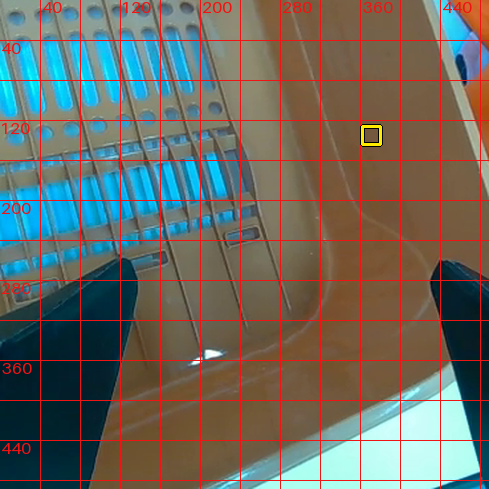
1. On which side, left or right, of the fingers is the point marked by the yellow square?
Right.
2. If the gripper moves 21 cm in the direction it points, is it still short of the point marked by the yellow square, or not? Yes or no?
No.
